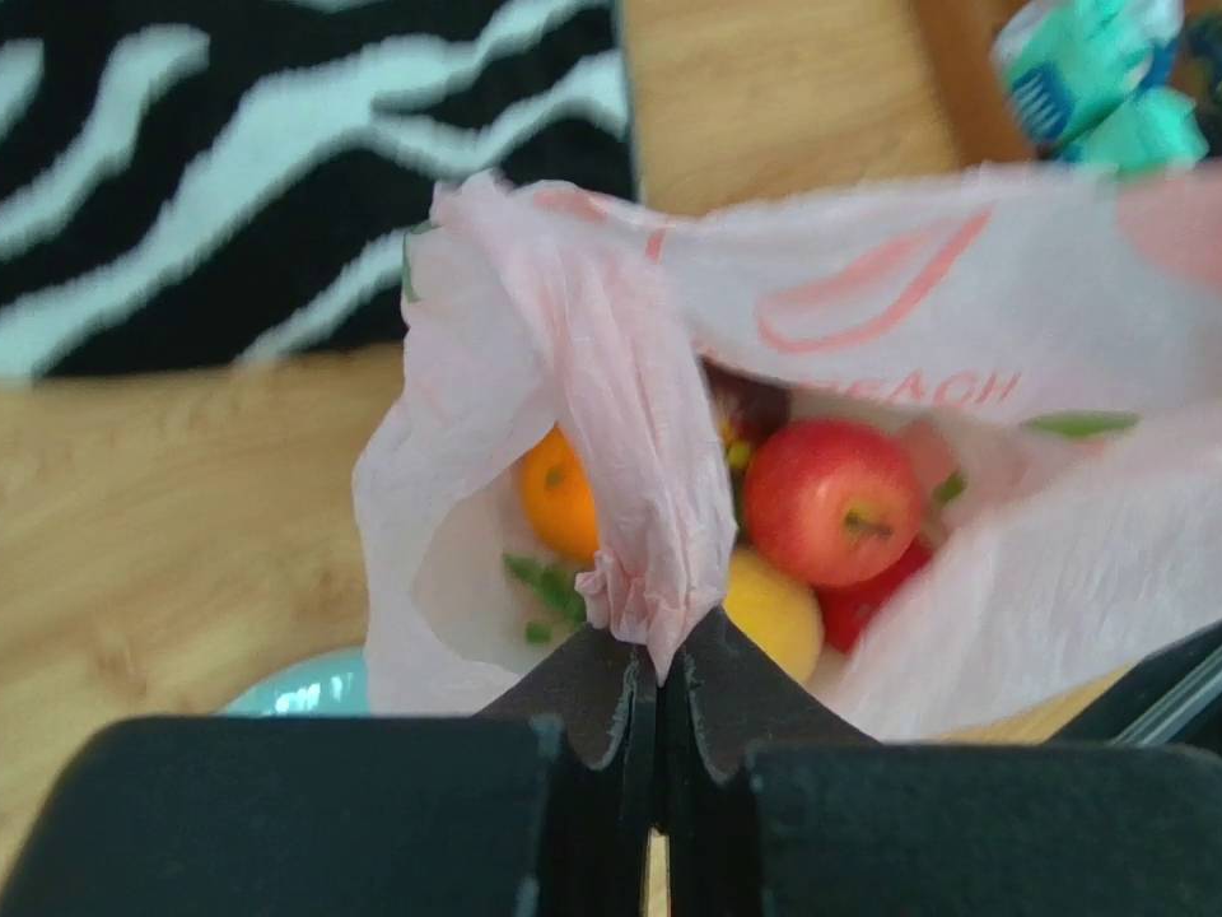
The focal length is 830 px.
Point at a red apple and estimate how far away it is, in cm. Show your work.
Location: (834, 492)
Opposite edges: (833, 419), (833, 586)
Size in pixels = 586 - 419 = 167 px
True size ≈ 7.2 cm
Depth = focal length · true size / size in pixels = 830 · 7.2 / 167 = 35.8 cm
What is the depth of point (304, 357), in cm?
40.3
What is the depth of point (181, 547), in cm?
37.2
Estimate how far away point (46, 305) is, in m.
0.355
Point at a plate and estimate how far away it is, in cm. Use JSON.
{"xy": [318, 689], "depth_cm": 36.7}
